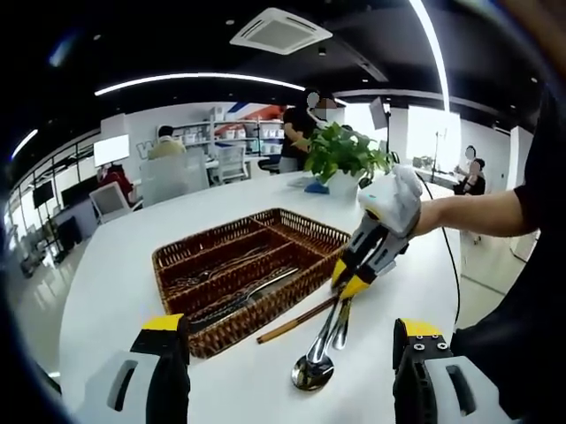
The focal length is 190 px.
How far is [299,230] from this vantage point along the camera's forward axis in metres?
0.482

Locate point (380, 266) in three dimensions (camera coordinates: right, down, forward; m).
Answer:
(0.124, 0.056, 0.240)

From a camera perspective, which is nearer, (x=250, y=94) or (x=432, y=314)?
(x=432, y=314)

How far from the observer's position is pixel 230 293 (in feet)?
0.925

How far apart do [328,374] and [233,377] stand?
11.0 cm

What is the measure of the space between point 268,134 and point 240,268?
16.755 ft

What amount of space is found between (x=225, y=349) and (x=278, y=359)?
71 millimetres

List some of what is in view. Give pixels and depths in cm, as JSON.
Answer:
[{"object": "wooden chopstick", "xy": [296, 322], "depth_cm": 23.6}, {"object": "potted plant", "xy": [344, 159], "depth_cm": 69.2}, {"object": "three-slot wicker basket", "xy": [233, 329], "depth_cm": 19.4}]

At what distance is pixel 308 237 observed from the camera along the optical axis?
1.516 feet

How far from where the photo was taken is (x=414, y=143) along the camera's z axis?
371.8cm

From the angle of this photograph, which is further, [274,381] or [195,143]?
[195,143]

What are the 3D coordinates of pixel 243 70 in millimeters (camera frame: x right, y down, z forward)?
(-1020, -3230, 2725)

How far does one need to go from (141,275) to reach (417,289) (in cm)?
58.1

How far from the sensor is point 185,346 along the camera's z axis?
7.2 cm

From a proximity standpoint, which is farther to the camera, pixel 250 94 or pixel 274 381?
pixel 250 94

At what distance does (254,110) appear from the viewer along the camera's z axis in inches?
166.68

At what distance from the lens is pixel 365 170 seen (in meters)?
0.698

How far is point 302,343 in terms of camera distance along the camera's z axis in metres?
0.210
